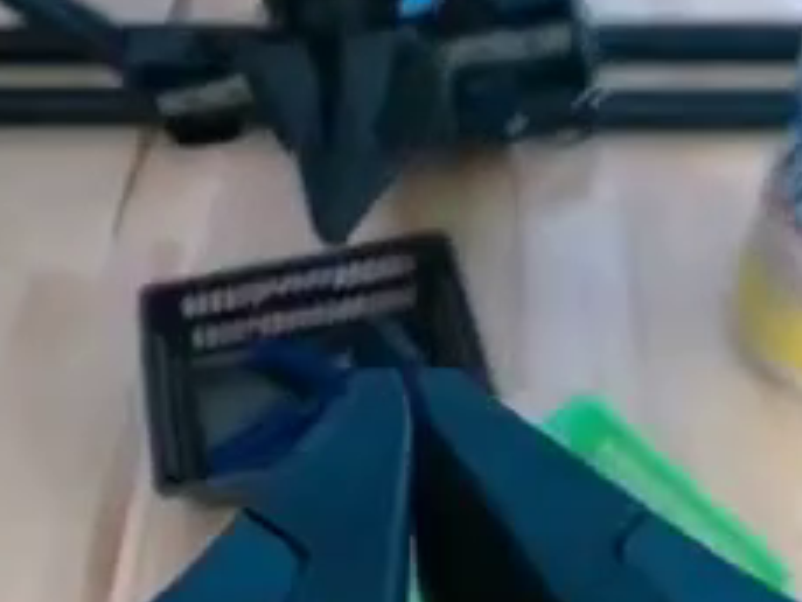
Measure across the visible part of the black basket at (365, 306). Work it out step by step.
Actual span ≈ 16.1 cm
Edge pixels: (147, 403), (477, 339)
Apparent span = √((477 - 147)² + (403 - 339)²) = 336 px
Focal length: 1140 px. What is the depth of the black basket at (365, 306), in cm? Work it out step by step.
Depth = focal length · actual span / apparent span = 1140 · 16.1 / 336 = 54.6 cm
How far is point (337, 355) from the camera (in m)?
0.59
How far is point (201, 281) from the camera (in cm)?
58.1
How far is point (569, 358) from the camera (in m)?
0.59
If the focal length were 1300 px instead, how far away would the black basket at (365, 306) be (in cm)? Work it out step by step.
Depth = focal length · actual span / apparent span = 1300 · 16.1 / 336 = 62.3 cm
